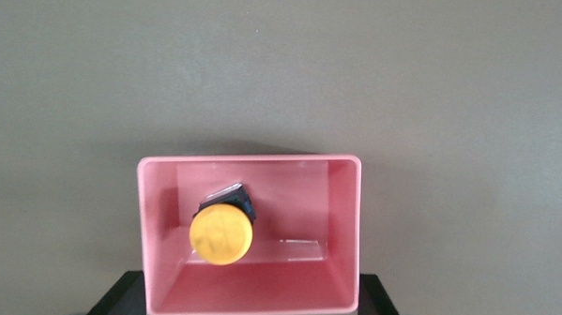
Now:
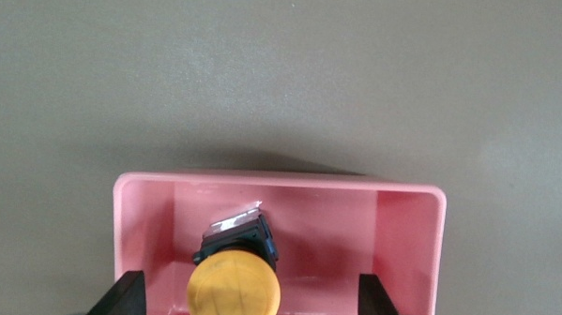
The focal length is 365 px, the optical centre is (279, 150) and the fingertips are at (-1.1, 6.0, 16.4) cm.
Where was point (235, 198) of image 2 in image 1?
[222, 176]
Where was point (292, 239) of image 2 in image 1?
[266, 204]
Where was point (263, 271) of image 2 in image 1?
[239, 216]
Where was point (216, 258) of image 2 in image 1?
[207, 209]
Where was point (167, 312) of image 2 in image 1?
[177, 263]
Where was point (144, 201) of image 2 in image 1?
[158, 178]
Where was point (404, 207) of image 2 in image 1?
[340, 173]
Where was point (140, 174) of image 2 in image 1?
[155, 158]
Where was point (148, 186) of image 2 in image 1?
[161, 166]
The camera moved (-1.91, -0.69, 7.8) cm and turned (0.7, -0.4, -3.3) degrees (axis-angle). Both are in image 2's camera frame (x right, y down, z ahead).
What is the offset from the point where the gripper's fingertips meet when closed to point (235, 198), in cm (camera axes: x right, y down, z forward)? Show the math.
Match in image 1: (222, 176)
Lens distortion: small
With the camera's turn undone = (222, 176) rotated by (-0.7, 0.4, 3.3) degrees = (223, 177)
Shift in y = 177 - 198 = -21 px
Pixels from centre = 177 - 150 = 27 px
Depth = (focal length · move down - pixels from centre · move ahead) / shift = (365 · (-0.69) - 27 · 7.8) / (-21) = (-251.85 - 210.6) / (-21) = -462.45 / (-21) = 22.0 cm
Right of the camera = (x - centre x) · depth / focal length = (235 - 279) · 22.0 / 365 = -2.7 cm
Down from the camera = (y - centre y) · depth / focal length = (198 - 150) · 22.0 / 365 = 2.9 cm
From the fingertips = (right, down, depth) - fingertips = (-2.7, 2.9, 22.0) - (-1.1, 6.0, 16.4) = (-1.6, -3.1, 5.6) cm
Between the fingers? no
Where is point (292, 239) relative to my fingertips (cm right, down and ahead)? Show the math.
Match in image 1: (266, 204)
Lens distortion: small
With the camera's turn undone = (266, 204) rotated by (-0.7, 0.4, 3.3) degrees = (265, 208)
Shift in y = 208 - 239 = -31 px
Pixels from centre = 208 - 150 = 58 px
Depth = (focal length · move down - pixels from centre · move ahead) / shift = (365 · (-0.69) - 58 · 7.8) / (-31) = (-251.85 - 452.4) / (-31) = -704.25 / (-31) = 22.7 cm
Right of the camera = (x - centre x) · depth / focal length = (292 - 279) · 22.7 / 365 = 0.8 cm
Down from the camera = (y - centre y) · depth / focal length = (239 - 150) · 22.7 / 365 = 5.5 cm
From the fingertips = (right, down, depth) - fingertips = (0.8, 5.5, 22.7) - (-1.1, 6.0, 16.4) = (1.9, -0.5, 6.3) cm
Between the fingers? no
